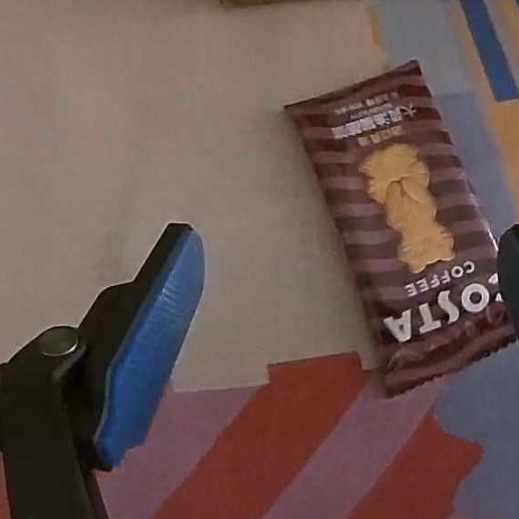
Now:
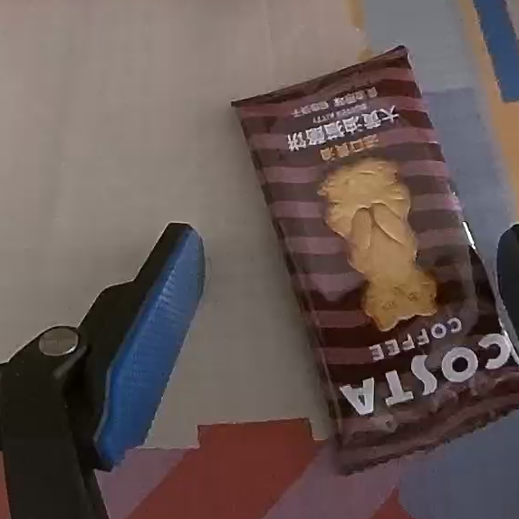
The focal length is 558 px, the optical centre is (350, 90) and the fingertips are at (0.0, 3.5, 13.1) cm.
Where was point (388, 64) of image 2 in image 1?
[404, 74]
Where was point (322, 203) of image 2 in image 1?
[362, 177]
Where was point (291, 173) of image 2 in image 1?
[336, 156]
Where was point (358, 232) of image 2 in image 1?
[391, 198]
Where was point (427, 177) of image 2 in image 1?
[441, 155]
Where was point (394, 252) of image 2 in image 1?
[420, 212]
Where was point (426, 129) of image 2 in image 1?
[437, 120]
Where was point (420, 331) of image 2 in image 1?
[443, 272]
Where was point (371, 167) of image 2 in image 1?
[398, 149]
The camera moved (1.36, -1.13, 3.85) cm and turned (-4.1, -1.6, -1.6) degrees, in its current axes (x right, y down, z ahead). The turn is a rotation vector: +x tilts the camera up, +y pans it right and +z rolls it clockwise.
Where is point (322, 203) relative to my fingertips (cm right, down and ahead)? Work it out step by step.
In image 1: (362, 177)
Lens distortion: small
Corrected for the turn = (362, 177) rotated by (4.1, 1.6, 1.6) degrees = (376, 137)
Shift in y = 137 - 203 = -66 px
Pixels from centre = 137 - 90 = 47 px
Depth = (focal length × move down - pixels from centre × move ahead) / shift = (558 × (-1.13) - 47 × 3.85) / (-66) = (-630.54 - 180.95) / (-66) = -811.49 / (-66) = 12.3 cm
Right of the camera = (x - centre x) × depth / focal length = (322 - 350) × 12.3 / 558 = -0.6 cm
Down from the camera = (y - centre y) × depth / focal length = (203 - 90) × 12.3 / 558 = 2.5 cm
From the fingertips = (right, down, depth) - fingertips = (-0.6, 2.5, 12.3) - (0.0, 3.5, 13.1) = (-0.6, -1.0, -0.8) cm
Would the fingertips close on that exact spot? maybe
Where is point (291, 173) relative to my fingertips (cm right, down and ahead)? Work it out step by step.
In image 1: (336, 156)
Lens distortion: small
Corrected for the turn = (336, 156) rotated by (4.1, 1.6, 1.6) degrees = (350, 116)
Shift in x = 350 - 291 = 59 px
Pixels from centre = 350 - 350 = 0 px
Depth = (focal length × move right - pixels from centre × move ahead) / shift = (558 × 1.36 - 0 × 3.85) / 59 = (758.88 - 0) / 59 = 758.88 / 59 = 12.9 cm
Right of the camera = (x - centre x) × depth / focal length = (291 - 350) × 12.9 / 558 = -1.4 cm
Down from the camera = (y - centre y) × depth / focal length = (173 - 90) × 12.9 / 558 = 1.9 cm
From the fingertips = (right, down, depth) - fingertips = (-1.4, 1.9, 12.9) - (0.0, 3.5, 13.1) = (-1.4, -1.6, -0.2) cm
Would the fingertips close on that exact spot? maybe
